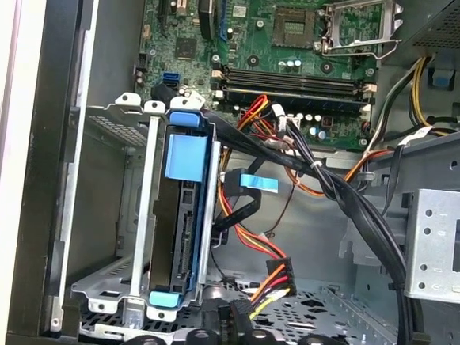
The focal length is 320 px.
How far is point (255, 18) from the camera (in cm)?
32.5
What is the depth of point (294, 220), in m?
0.34
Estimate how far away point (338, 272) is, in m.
0.33
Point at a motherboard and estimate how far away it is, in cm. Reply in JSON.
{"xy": [228, 51], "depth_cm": 32.5}
